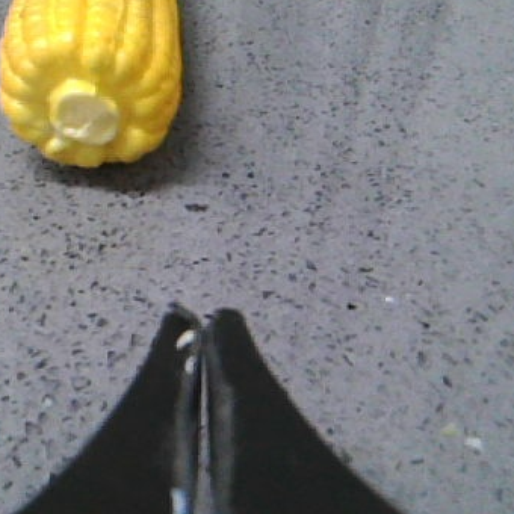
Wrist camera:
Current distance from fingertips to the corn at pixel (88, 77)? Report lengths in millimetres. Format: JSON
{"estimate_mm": 89}
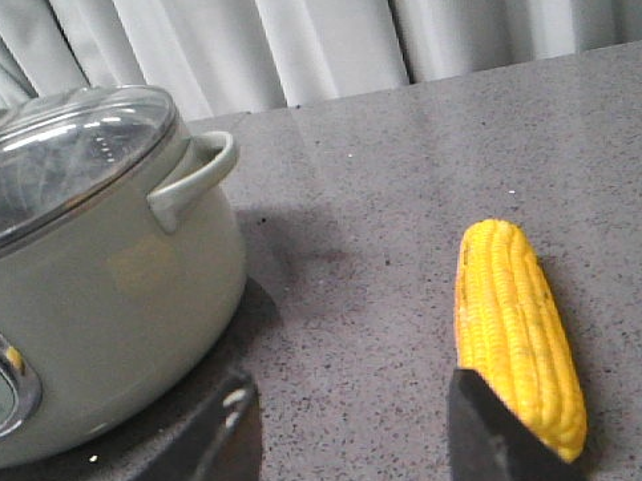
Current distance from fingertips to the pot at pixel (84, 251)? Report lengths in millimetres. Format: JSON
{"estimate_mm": 246}
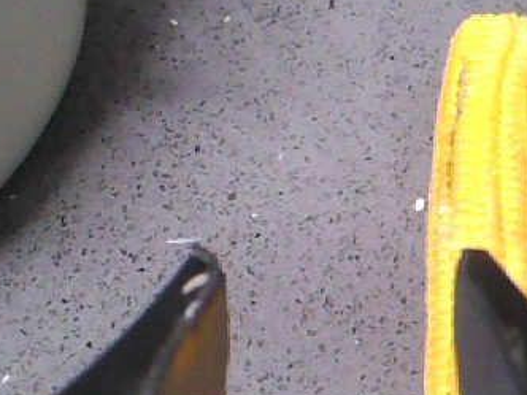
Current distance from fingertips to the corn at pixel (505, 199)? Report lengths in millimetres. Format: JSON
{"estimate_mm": 137}
